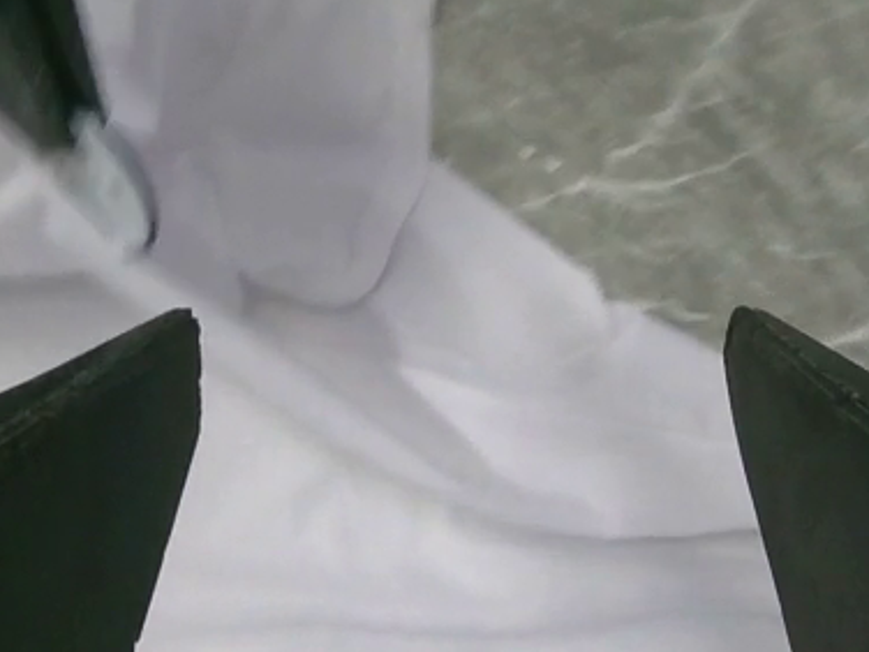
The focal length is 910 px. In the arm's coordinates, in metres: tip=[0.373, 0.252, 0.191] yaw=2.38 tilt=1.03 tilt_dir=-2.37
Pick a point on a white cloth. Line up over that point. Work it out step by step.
White cloth: pixel (463, 551)
Where the gripper would land: (456, 344)
Error right in the picture ≈ 0.003 m
Error up in the picture ≈ -0.069 m
Picture right, in the arm's axes = (cos(yaw), sin(yaw)) = (cos(2.38), sin(2.38)) = (-0.724, 0.690)
Picture up, in the arm's axes = (-sin(yaw), cos(yaw)) = (-0.690, -0.724)
Move = error right * picture right + error up * picture up = 0.003 * (-0.724, 0.690) + (-0.069) * (-0.690, -0.724) = (0.045, 0.052) m
New position = tip + move = (0.373, 0.252) + (0.045, 0.052) = (0.418, 0.304) m
Distance to move = sqrt(0.045^2 + 0.052^2) = 0.069 m
Lined up already (within 0.02 m)? 0.069 >= 0.02, so no
